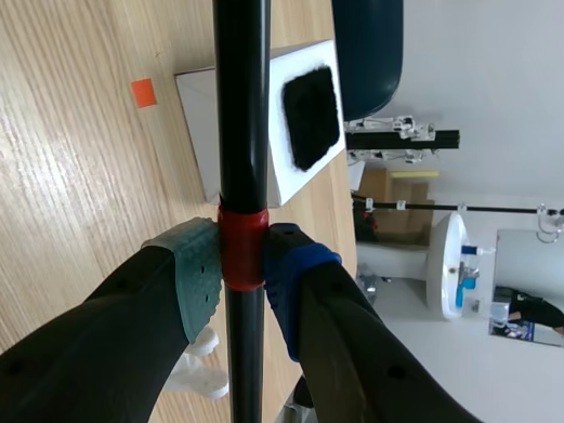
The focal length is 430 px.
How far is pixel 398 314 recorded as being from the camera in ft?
8.774

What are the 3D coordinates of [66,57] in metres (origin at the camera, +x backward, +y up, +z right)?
(-0.258, 0.093, -0.131)

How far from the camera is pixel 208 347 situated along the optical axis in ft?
1.007

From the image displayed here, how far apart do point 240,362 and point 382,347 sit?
80mm

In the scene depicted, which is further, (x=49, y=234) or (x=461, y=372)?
(x=461, y=372)

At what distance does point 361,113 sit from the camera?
699 millimetres

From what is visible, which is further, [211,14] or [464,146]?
[464,146]

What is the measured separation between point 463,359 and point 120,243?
2633mm

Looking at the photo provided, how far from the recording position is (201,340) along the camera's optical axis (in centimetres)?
31.4

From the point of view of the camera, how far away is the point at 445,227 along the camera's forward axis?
7.441ft

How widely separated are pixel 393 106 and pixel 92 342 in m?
2.161

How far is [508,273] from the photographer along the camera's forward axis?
255.5 centimetres

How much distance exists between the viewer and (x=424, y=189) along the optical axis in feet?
8.677

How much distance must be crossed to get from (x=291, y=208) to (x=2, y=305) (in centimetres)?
35.4

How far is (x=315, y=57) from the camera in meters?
0.387

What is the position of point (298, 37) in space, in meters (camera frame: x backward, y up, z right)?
(-0.523, 0.213, 0.020)

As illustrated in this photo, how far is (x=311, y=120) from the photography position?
0.376 m

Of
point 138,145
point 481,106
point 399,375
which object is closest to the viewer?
point 399,375

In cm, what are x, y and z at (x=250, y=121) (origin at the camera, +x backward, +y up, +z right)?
(-10.3, 2.2, -0.8)

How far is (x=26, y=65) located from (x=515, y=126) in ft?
6.965

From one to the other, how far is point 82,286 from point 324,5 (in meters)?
0.489

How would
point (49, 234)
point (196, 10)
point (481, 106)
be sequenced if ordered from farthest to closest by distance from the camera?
point (481, 106) > point (196, 10) > point (49, 234)
